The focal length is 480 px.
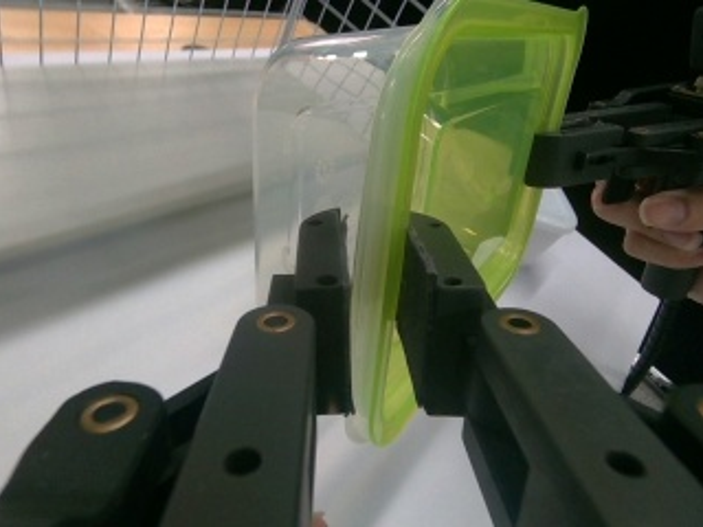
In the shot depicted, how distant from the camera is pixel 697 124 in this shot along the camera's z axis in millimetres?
206

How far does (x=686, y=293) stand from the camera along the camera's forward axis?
0.270 m

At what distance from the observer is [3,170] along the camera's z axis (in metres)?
0.268

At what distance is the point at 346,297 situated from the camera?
0.085 m

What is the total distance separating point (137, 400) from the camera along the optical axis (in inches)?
2.38

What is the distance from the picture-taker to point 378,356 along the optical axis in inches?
4.13

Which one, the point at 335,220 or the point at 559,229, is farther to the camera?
the point at 559,229

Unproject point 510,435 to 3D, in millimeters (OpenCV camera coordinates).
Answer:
(24, 26, 72)

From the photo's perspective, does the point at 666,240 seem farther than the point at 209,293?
No

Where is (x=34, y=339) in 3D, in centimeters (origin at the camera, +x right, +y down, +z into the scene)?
(-15.7, 3.7, 23.0)

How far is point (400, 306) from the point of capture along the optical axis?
10.2 centimetres

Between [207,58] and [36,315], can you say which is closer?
[36,315]

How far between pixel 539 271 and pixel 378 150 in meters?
0.431

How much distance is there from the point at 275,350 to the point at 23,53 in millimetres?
387

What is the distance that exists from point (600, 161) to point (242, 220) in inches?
9.19

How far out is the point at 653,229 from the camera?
0.245 meters

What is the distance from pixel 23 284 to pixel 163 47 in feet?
0.892
